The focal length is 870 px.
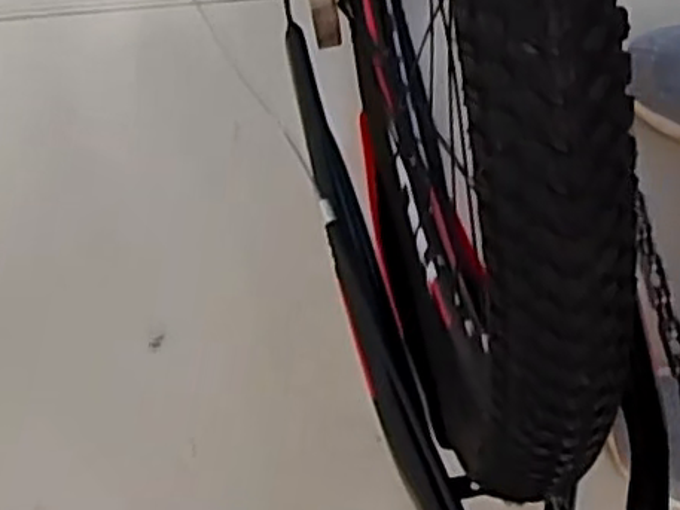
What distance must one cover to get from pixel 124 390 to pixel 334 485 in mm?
194

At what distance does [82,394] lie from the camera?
758mm

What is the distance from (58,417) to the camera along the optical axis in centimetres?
74.6

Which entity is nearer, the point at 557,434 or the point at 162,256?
the point at 557,434

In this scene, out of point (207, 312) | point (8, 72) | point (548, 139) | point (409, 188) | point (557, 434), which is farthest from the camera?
point (207, 312)

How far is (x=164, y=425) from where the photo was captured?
775mm

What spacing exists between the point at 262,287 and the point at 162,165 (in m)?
0.14

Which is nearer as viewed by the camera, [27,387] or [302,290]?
[27,387]

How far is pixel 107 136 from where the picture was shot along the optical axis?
770mm

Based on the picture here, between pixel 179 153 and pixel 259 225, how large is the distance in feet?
0.32

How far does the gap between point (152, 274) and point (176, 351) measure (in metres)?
0.07

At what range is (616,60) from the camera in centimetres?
19.7

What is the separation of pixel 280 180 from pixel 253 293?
0.10 meters

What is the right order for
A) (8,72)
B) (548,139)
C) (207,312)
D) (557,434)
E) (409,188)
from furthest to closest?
1. (207,312)
2. (8,72)
3. (409,188)
4. (557,434)
5. (548,139)

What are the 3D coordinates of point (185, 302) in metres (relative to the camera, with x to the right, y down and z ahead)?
(-0.133, 0.038, 0.800)

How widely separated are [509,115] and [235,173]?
0.63 m

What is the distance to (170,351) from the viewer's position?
789 millimetres

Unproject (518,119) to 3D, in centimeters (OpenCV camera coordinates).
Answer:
(4.2, -3.2, 19.8)

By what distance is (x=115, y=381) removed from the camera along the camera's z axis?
770 mm

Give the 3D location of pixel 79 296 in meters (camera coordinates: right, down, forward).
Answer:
(-0.213, 0.030, 0.764)

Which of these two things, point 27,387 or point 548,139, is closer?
point 548,139

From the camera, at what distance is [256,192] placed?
816 millimetres

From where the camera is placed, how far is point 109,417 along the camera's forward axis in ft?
2.50
